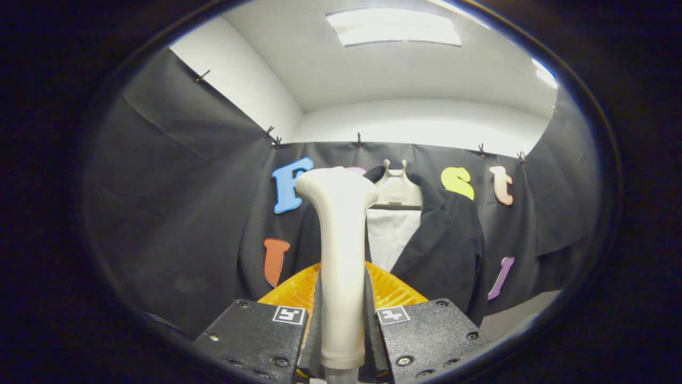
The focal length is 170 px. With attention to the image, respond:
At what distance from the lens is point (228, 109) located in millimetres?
623

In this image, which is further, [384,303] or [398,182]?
[398,182]

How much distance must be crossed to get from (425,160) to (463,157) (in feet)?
0.854

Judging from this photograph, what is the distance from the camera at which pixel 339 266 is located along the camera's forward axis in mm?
110

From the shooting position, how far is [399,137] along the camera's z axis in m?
1.327

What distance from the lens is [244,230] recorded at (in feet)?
2.359

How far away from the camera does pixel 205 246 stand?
0.481 m

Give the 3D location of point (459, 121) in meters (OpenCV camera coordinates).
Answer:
(1.086, -0.799, 1.224)

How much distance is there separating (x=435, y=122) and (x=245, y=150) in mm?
1553

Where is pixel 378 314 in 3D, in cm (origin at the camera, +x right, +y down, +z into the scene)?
(1.6, 6.7, 6.2)

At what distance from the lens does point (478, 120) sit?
1171 mm

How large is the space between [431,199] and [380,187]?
0.380ft

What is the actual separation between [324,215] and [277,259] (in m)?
0.701

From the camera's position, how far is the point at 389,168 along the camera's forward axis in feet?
1.334

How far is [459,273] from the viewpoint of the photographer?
22.5 cm

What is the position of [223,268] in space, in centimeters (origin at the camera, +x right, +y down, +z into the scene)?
(-53.3, 36.8, 53.2)

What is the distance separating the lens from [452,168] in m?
0.814

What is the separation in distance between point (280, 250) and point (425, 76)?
2.168 metres

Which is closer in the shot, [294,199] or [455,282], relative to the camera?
[455,282]

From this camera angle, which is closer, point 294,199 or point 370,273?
point 370,273

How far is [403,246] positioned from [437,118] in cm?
159.8

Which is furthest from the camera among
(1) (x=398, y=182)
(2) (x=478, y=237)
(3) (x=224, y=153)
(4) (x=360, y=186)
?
(3) (x=224, y=153)

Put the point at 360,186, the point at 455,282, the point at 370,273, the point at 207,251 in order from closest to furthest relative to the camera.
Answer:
the point at 370,273, the point at 360,186, the point at 455,282, the point at 207,251
